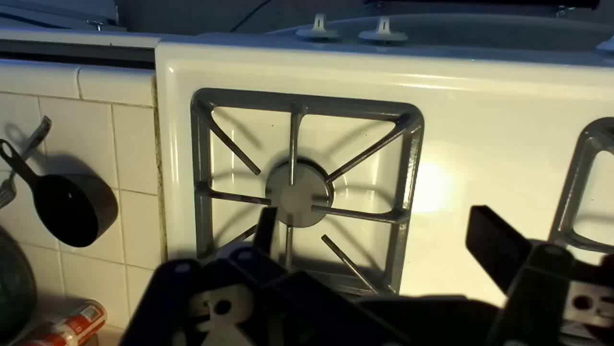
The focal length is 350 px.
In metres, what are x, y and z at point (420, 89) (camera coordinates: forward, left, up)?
(0.358, -0.113, 0.087)

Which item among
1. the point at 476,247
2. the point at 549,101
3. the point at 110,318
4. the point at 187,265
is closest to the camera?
the point at 187,265

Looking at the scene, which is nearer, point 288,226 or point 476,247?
point 476,247

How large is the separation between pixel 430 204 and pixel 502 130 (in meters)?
0.106

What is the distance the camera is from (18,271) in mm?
516

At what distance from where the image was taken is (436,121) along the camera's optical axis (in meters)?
0.365

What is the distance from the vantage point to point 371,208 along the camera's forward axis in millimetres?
415

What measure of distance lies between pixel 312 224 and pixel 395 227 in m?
0.099

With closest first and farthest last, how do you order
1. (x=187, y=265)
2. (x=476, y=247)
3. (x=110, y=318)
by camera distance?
(x=187, y=265) < (x=476, y=247) < (x=110, y=318)

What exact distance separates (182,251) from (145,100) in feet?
0.664

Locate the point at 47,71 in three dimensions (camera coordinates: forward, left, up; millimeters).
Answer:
(453, 337, 134)

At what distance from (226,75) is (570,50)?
0.417m

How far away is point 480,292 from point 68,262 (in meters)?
0.569

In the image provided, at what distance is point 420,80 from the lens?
13.92 inches

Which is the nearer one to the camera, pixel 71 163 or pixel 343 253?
pixel 343 253

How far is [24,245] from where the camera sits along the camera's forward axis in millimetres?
535

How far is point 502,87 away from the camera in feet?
1.110

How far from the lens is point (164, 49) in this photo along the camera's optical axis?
0.405 m

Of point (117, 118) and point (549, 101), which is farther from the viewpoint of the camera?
point (117, 118)

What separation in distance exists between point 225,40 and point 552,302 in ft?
1.319

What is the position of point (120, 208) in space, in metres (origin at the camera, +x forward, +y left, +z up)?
(0.479, 0.257, -0.045)

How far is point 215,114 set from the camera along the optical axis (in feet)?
1.399

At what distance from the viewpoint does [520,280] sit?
9.4 cm
